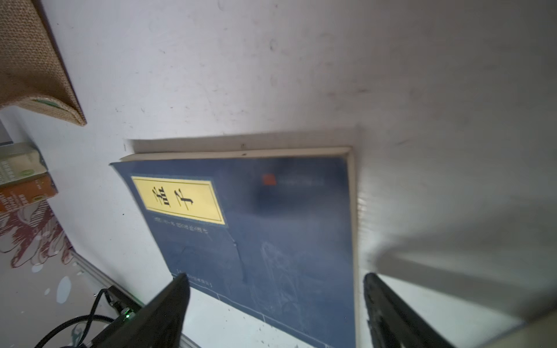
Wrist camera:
Is the surface at column 118, row 262 located more distant from the camera compared to the surface at column 120, row 109?
[a] No
[b] Yes
Answer:
[b] Yes
nearer the camera? the surface at column 449, row 170 or the surface at column 84, row 178
[a] the surface at column 84, row 178
[b] the surface at column 449, row 170
Answer:
[b] the surface at column 449, row 170
am i right that the surface at column 236, row 200 is further from camera than the surface at column 97, row 190
[a] No
[b] Yes
Answer:
[a] No
the depth at the surface at column 311, row 164?
[a] 0.154 meters
[b] 0.083 meters
[c] 0.045 meters
[d] 0.024 meters
Answer:
[b] 0.083 meters
How far off is the surface at column 97, row 190 from the surface at column 449, row 170?
[a] 0.348 meters
[b] 0.648 meters
Answer:
[a] 0.348 meters
How far does the surface at column 118, row 262 sit from the surface at column 311, row 164?
[a] 0.407 meters
[b] 0.194 meters
Answer:
[a] 0.407 meters
How far is the surface at column 84, row 178 located from the surface at column 120, row 109?
[a] 0.175 meters
[b] 0.314 meters
[c] 0.054 meters
[d] 0.098 meters
Answer:
[a] 0.175 meters
